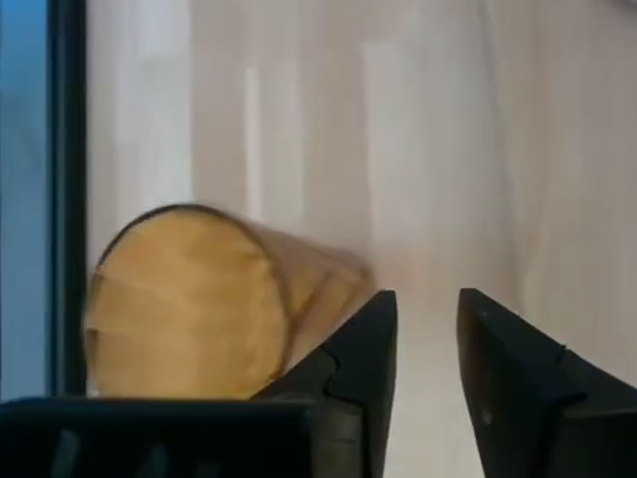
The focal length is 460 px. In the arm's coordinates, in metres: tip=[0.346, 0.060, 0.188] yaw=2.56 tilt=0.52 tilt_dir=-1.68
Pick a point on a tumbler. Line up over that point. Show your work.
Tumbler: pixel (190, 308)
Spot straight below the gripper: (481, 292)
Gap right in the picture ≈ -0.107 m
Gap up in the picture ≈ -0.005 m
Picture right, in the arm's axes = (cos(yaw), sin(yaw)) = (cos(2.56), sin(2.56)) = (-0.836, 0.549)
Picture up, in the arm's axes = (-sin(yaw), cos(yaw)) = (-0.549, -0.836)
Move = gap right × picture right + gap up × picture up = -0.107 × (-0.836, 0.549) + (-0.005) × (-0.549, -0.836) = (0.092, -0.055) m
Goal = tip + move = (0.346, 0.060) + (0.092, -0.055) = (0.438, 0.005) m
Length of the move = √(0.092² + (-0.055)²) = 0.107 m
Lined up before the move (within 0.02 m)? 0.107 ≥ 0.02, so no
